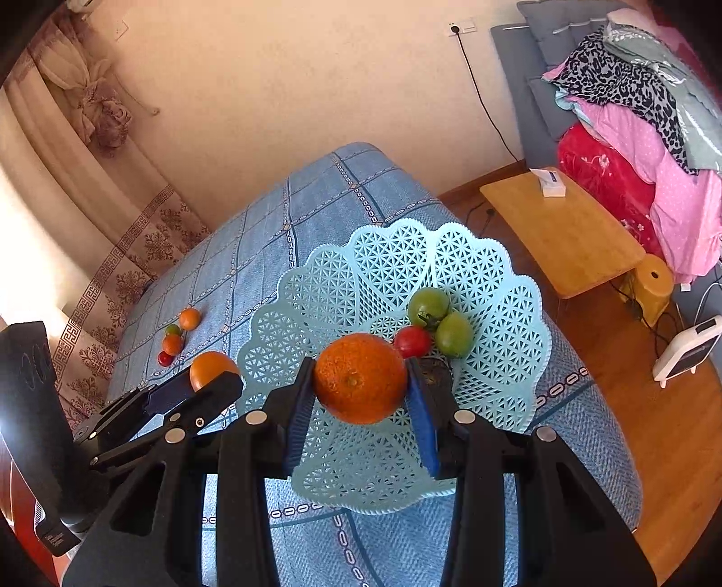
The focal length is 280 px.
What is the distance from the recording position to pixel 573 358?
15.2 cm

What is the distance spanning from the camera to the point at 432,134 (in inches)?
44.76

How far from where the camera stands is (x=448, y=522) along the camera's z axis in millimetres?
123

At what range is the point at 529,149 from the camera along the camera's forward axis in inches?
44.87

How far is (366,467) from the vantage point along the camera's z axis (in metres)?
0.154

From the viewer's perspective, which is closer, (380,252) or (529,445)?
(529,445)

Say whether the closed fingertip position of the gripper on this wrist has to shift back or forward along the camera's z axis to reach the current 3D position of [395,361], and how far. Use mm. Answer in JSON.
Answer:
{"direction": "back", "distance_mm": 21}

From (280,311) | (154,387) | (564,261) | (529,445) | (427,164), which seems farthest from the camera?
(427,164)

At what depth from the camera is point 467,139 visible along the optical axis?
1.168m

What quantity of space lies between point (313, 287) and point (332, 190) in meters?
0.255

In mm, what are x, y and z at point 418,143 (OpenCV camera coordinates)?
(288, -732, 1164)

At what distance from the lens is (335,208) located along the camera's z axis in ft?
1.316

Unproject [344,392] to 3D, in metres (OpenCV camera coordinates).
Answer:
(-0.005, 0.036, 0.101)

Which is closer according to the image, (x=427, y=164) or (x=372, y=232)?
(x=372, y=232)

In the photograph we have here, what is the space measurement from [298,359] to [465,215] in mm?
1295

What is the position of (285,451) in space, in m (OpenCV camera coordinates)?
(-0.021, 0.045, 0.069)

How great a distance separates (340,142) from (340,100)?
0.201 m

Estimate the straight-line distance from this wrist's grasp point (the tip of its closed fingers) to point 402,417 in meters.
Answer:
0.077

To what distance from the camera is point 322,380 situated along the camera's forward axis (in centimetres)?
10.6

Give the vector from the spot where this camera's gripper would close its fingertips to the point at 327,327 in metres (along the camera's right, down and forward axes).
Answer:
(-0.028, -0.009, 0.118)

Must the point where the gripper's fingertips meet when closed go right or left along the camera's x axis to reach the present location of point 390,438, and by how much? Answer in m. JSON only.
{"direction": "right", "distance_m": 0.021}

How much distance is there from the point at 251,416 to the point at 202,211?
1.413m

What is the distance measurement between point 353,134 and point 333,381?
1.246m

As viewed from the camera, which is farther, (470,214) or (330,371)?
(470,214)

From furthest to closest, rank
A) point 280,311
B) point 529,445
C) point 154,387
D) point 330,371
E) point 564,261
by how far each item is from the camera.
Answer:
point 564,261, point 280,311, point 154,387, point 330,371, point 529,445

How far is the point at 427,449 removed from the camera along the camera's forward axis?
7.2 cm

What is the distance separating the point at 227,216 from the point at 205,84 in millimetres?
678
